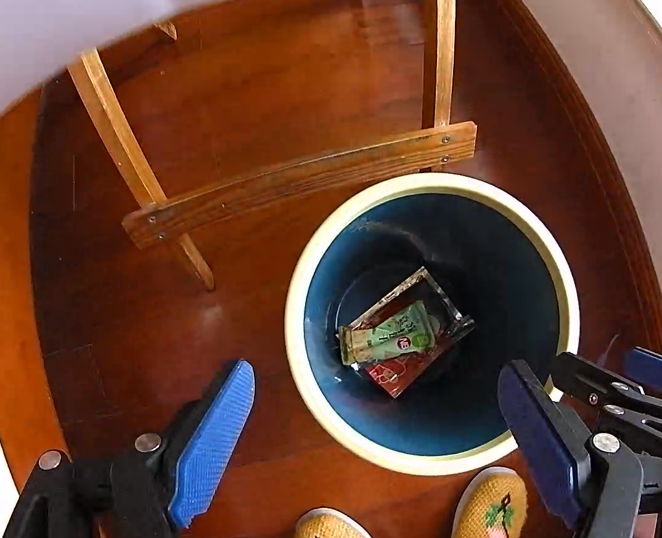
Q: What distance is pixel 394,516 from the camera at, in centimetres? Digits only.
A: 47.8
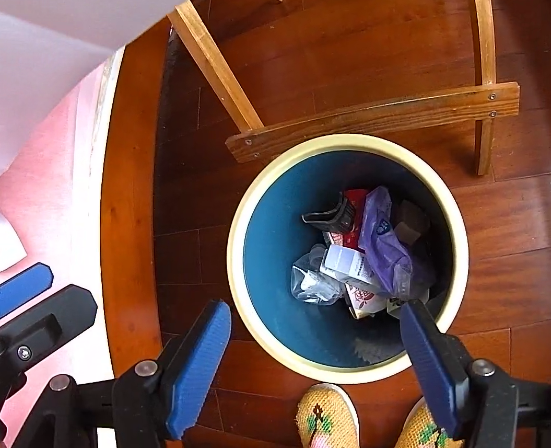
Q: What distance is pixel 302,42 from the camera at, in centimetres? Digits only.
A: 66.5
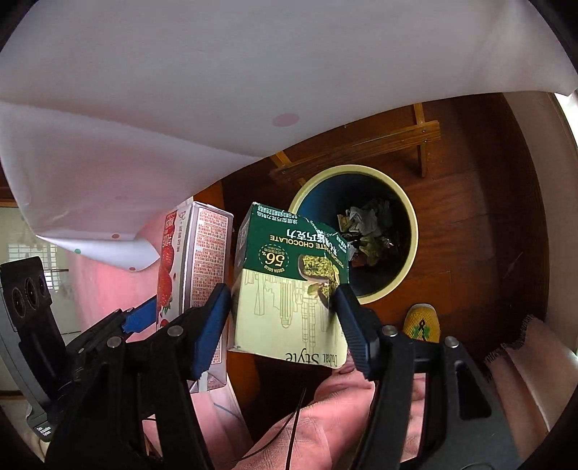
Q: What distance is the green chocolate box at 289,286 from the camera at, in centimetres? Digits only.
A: 11.5
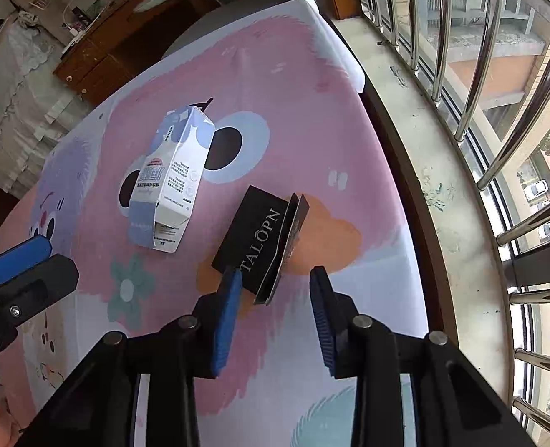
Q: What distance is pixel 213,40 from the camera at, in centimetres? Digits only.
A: 31.5
